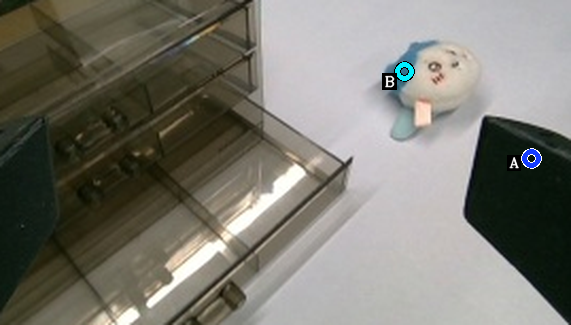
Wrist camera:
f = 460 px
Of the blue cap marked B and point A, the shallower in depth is point A.
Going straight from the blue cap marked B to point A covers 10 inches.
